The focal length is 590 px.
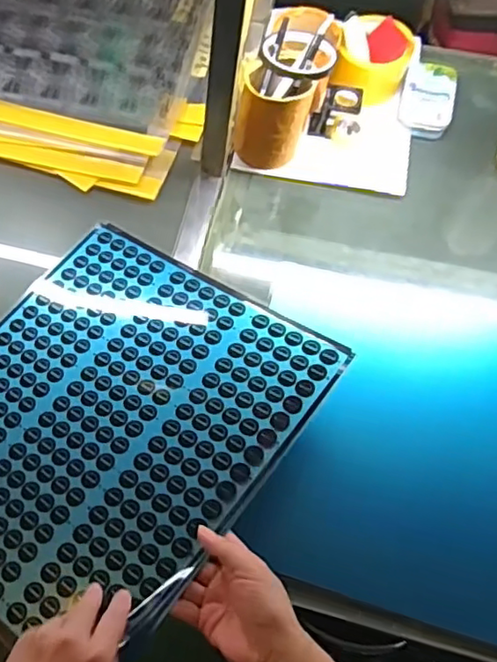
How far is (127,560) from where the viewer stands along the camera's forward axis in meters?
0.485

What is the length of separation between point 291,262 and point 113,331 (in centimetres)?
22.8

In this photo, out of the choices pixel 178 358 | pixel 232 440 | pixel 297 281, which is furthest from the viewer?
pixel 297 281

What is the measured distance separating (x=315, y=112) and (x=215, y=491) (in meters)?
0.539

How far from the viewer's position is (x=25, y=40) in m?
0.857

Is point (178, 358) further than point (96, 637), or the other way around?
point (178, 358)

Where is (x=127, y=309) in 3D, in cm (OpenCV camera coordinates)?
(-13.7, -2.2, 65.2)

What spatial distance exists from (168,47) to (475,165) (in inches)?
17.51

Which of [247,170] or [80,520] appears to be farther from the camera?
[247,170]

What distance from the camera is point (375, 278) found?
749mm

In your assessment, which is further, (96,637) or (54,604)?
(54,604)

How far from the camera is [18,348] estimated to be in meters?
0.621

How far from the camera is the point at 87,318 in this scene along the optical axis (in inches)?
25.31

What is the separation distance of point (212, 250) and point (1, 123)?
1.105 ft

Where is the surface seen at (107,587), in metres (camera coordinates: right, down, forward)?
(-0.119, 0.217, 0.466)

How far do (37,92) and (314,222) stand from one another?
41.5 cm

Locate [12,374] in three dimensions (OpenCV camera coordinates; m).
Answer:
(-0.254, 0.047, 0.600)

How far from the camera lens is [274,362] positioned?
1.989 feet

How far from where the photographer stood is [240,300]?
0.658 meters

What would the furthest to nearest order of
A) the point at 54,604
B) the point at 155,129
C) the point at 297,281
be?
the point at 155,129 > the point at 297,281 > the point at 54,604

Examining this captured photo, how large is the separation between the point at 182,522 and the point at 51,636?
0.164m

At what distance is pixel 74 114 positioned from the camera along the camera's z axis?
0.802 metres

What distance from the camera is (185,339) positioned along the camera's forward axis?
0.627 meters
